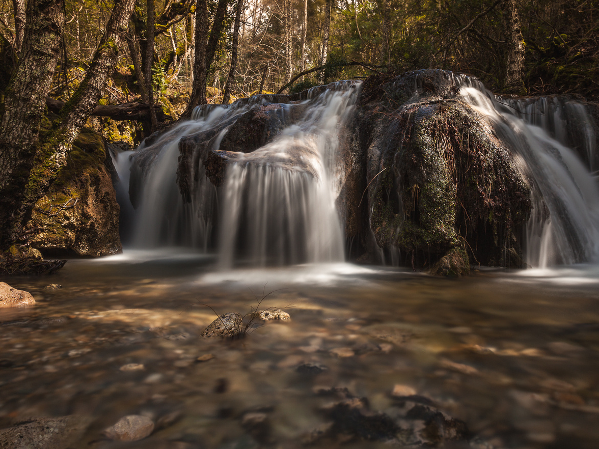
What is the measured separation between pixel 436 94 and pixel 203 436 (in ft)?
20.1

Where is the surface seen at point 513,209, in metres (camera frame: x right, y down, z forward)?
(2.86, -0.20, 4.47)

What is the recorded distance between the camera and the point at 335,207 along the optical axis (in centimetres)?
580

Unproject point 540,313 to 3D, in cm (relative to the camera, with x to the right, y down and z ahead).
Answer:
(200, 74, 278)

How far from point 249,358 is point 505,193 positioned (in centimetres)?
400

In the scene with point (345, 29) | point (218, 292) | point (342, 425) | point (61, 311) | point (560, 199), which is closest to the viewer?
point (342, 425)

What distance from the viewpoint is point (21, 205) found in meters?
4.71

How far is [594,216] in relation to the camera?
521 centimetres

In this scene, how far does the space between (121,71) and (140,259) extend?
1180 cm

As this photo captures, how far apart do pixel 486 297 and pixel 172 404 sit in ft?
9.50

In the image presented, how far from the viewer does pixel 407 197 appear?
4.53m

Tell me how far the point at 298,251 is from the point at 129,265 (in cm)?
256

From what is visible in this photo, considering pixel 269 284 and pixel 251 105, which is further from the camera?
pixel 251 105

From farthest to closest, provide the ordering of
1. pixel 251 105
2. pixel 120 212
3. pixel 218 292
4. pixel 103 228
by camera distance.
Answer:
pixel 251 105, pixel 120 212, pixel 103 228, pixel 218 292

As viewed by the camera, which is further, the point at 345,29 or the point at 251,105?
the point at 345,29

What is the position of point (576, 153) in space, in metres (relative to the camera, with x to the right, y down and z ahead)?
(5.34, -1.36, 6.33)

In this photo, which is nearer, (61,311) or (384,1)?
(61,311)

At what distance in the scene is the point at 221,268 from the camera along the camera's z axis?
17.6 feet

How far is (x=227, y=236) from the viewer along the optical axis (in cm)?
602

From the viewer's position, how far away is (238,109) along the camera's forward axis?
9377 mm

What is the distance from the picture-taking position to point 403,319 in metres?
2.76

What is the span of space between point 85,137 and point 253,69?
1120 inches

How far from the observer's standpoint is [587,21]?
9174 mm
